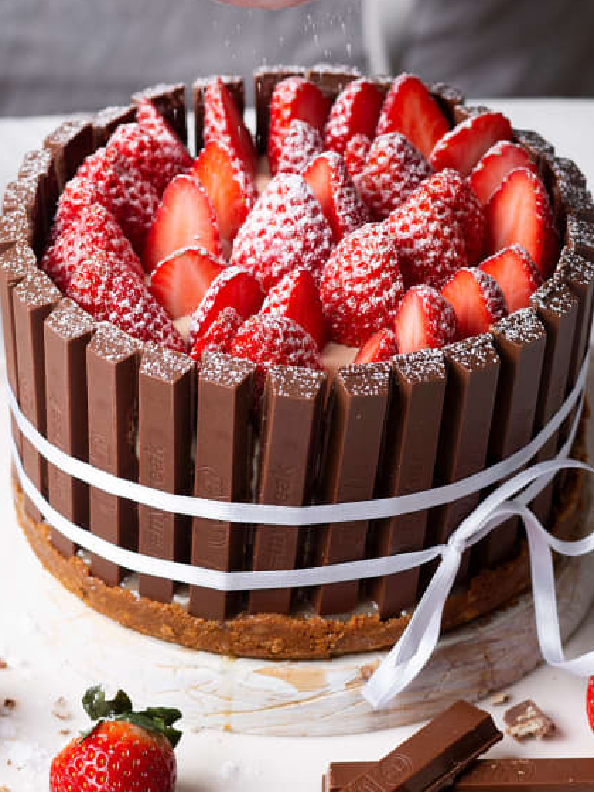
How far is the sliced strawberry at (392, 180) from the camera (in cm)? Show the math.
Endpoints: (365, 203), (419, 150)
Actual size ≈ 2.6 cm
Size in pixels = √((419 - 365)² + (203 - 150)²) = 76 px
Focal length ≈ 3880 px
Distance = focal length × actual size / size in pixels = 3880 × 2.6 / 76 = 132.7 cm
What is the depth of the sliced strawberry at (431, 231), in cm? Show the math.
Endpoints: (413, 192), (444, 283)
Actual size ≈ 3.2 cm
Size in pixels = √((444 - 413)² + (283 - 192)²) = 96 px
Distance = focal length × actual size / size in pixels = 3880 × 3.2 / 96 = 129.3 cm
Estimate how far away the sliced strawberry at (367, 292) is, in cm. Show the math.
Endpoints: (360, 227), (360, 347)
Actual size ≈ 4.0 cm
Size in pixels = 347 - 227 = 120 px
Distance = focal length × actual size / size in pixels = 3880 × 4.0 / 120 = 129.3 cm
